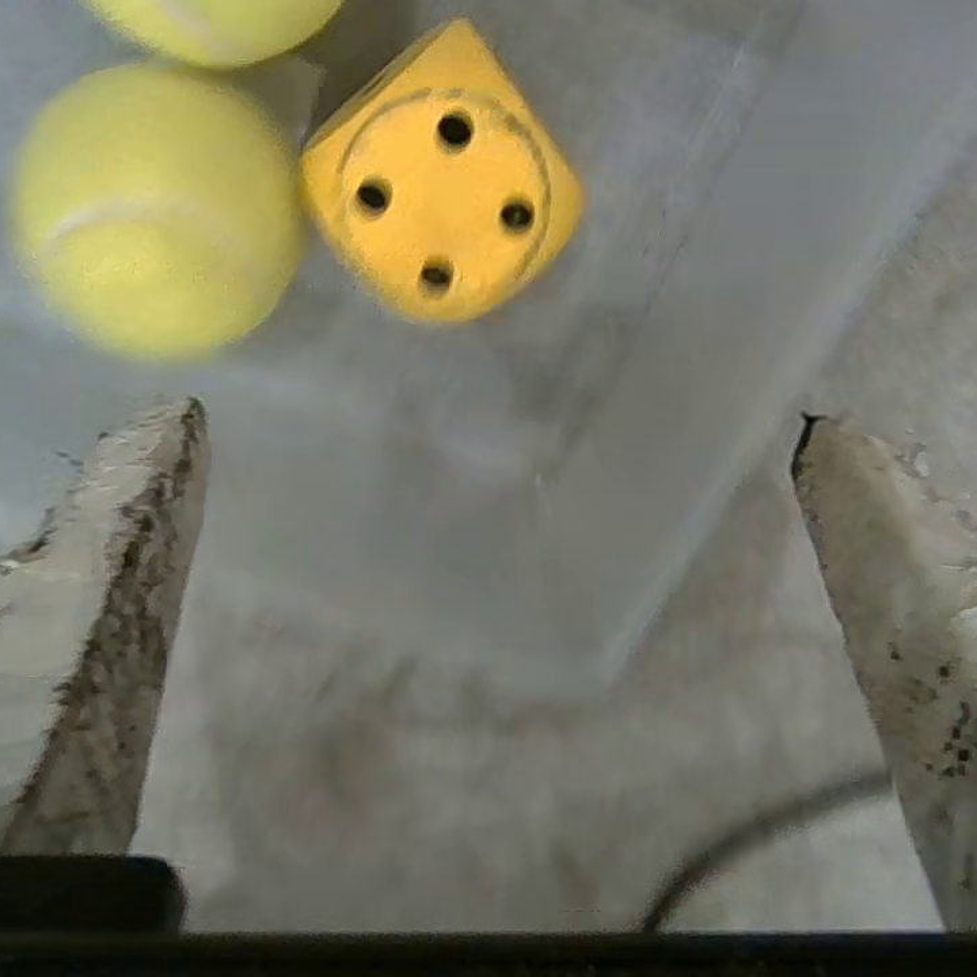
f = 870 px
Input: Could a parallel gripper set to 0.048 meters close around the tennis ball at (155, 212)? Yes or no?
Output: no
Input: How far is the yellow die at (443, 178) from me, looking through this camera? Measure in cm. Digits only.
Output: 18.9
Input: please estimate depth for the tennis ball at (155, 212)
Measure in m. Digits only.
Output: 0.190
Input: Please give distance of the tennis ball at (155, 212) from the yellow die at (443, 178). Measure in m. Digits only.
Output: 0.063
